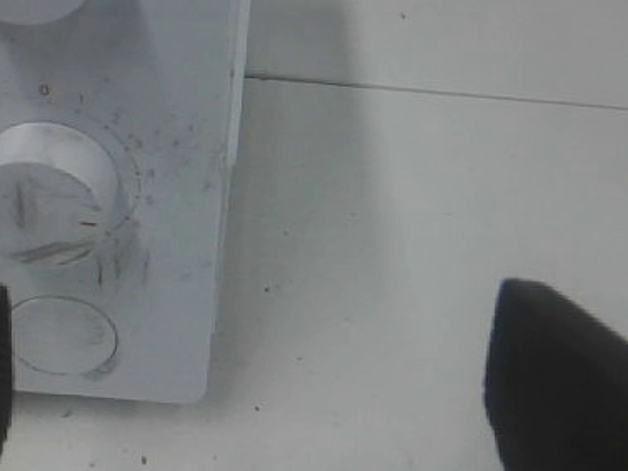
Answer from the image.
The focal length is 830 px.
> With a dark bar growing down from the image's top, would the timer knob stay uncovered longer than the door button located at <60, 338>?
No.
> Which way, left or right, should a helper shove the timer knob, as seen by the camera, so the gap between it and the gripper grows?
Left.
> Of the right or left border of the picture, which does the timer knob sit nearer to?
Left.
